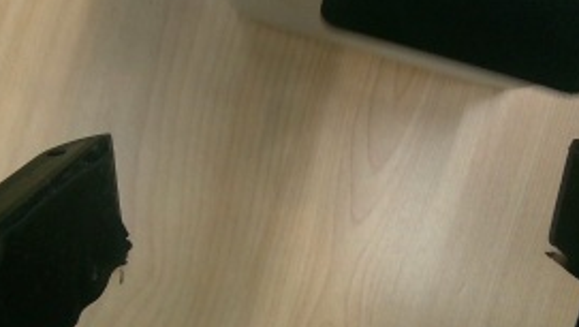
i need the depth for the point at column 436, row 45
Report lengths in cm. I'd say 10.2cm.
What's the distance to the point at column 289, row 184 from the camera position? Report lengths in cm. I'd estimate 24.0cm.
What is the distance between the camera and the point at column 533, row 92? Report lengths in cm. The depth is 23.9cm.
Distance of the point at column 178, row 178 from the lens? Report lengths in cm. 23.9cm.
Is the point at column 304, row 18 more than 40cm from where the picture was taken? no
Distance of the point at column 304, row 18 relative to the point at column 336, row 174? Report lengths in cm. It comes to 8.0cm.
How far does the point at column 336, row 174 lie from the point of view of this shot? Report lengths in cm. Close to 24.0cm.
